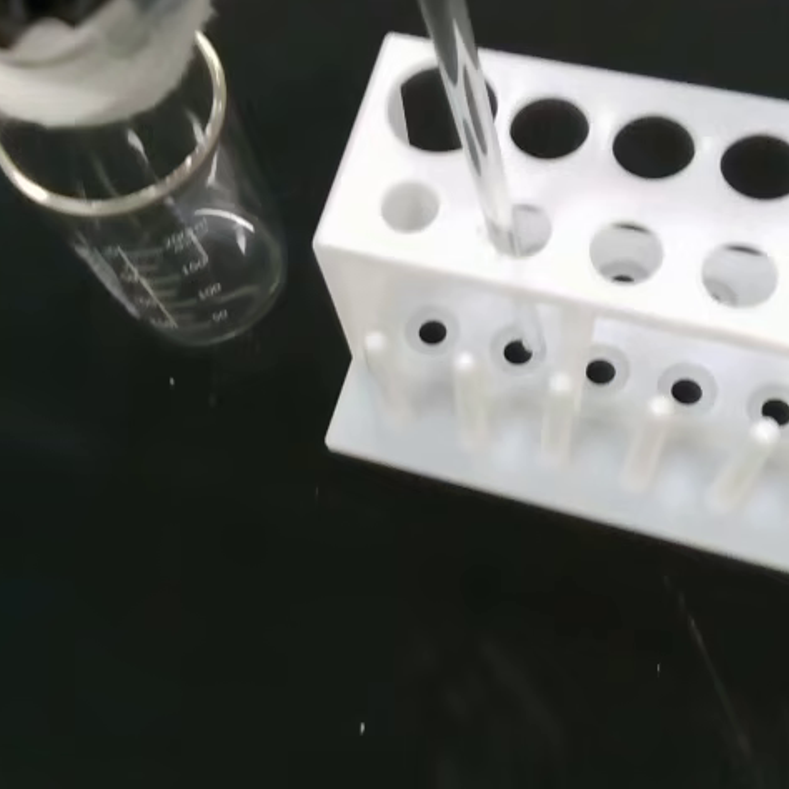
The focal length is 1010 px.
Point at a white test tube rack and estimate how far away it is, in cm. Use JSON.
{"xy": [721, 396], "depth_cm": 33.2}
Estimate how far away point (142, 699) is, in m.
0.323
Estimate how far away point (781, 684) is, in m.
0.304
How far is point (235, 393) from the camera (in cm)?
35.8
